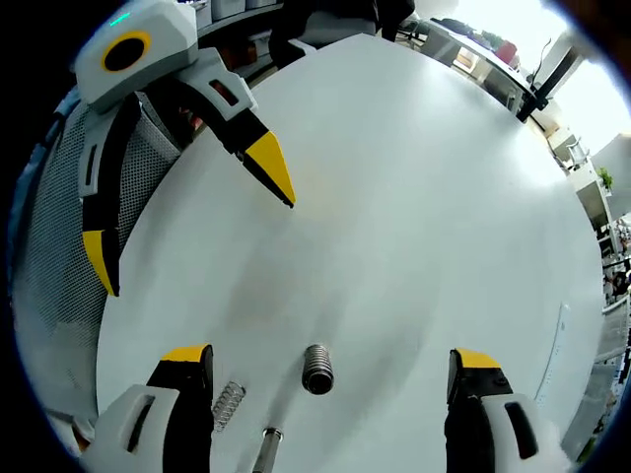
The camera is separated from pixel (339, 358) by 14.0cm.
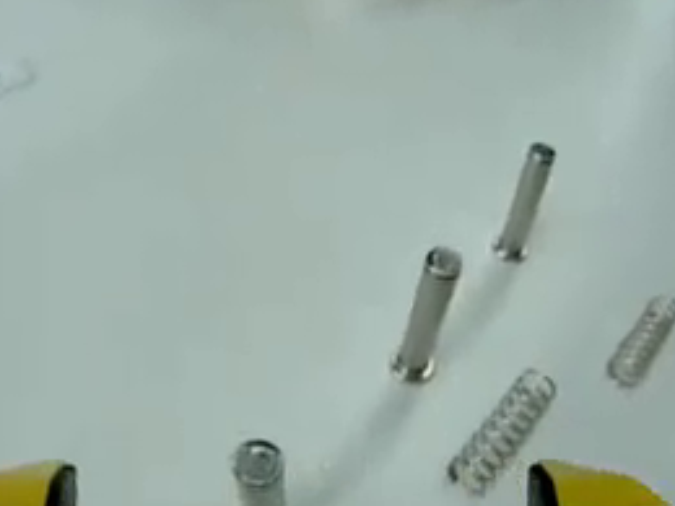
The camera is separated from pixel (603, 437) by 18.7cm.
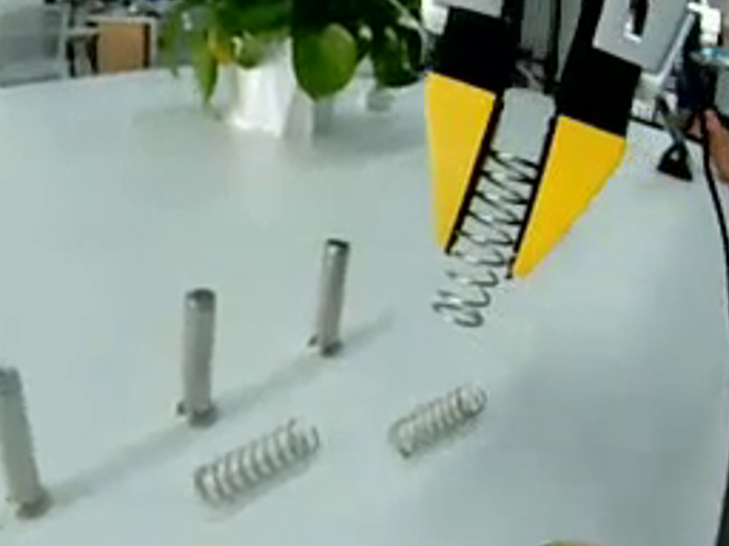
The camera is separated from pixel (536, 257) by 16.4cm.
